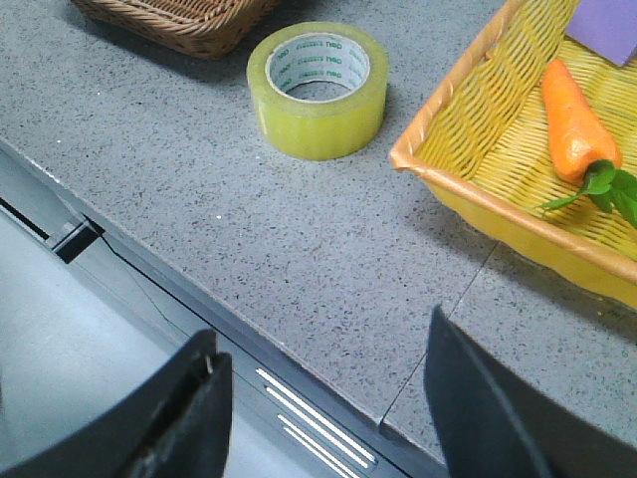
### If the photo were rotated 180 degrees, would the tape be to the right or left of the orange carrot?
Right

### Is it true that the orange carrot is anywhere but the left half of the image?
Yes

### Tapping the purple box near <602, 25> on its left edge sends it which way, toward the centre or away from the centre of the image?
Away from the centre

